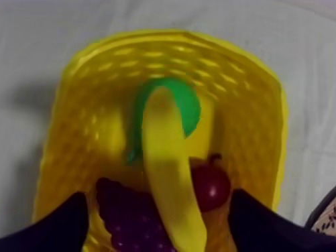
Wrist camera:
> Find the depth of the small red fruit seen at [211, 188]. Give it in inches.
9.7 inches
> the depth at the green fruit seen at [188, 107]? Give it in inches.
10.5 inches
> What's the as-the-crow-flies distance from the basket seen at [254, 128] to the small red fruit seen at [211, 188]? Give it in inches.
2.8 inches
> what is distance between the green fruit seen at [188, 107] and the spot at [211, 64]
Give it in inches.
2.0 inches
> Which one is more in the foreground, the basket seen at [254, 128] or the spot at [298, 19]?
The basket seen at [254, 128]
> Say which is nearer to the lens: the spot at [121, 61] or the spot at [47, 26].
The spot at [121, 61]
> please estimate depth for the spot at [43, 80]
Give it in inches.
12.6 inches
